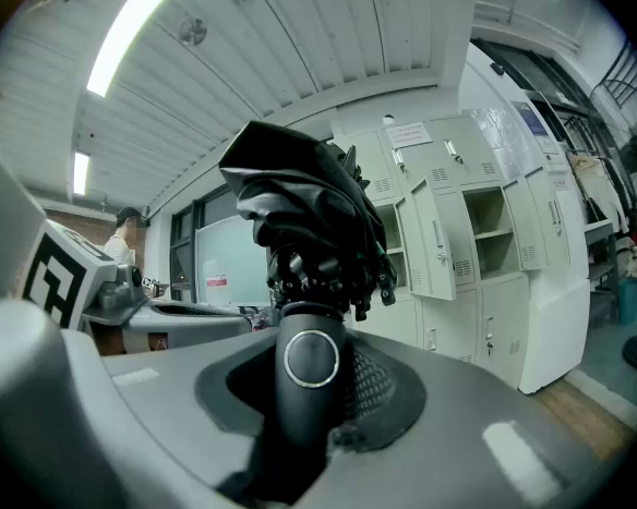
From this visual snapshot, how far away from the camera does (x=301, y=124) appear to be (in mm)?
1442

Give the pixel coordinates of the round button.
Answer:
(313, 358)

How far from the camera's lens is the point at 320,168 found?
9.1cm

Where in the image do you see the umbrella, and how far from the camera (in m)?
(305, 206), 0.091 m

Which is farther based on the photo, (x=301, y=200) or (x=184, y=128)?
(x=184, y=128)

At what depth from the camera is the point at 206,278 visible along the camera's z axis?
4.463 feet

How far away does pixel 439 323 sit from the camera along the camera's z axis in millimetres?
613

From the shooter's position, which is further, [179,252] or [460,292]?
[179,252]

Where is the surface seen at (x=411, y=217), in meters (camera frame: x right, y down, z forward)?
(0.375, -0.146, 0.602)

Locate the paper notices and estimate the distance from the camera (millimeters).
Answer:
(406, 134), 689 millimeters

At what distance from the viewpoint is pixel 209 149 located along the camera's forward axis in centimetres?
176.8

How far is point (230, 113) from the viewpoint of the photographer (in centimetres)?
135.1

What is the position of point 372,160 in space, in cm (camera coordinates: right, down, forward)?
(28.0, -47.8, 75.1)

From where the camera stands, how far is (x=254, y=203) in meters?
0.09

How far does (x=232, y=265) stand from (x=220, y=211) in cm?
95.0

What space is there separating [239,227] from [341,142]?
1.74 m

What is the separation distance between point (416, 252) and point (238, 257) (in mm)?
1989

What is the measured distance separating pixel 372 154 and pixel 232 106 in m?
1.70

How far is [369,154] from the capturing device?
0.76 metres

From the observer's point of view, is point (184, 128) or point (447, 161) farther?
point (184, 128)
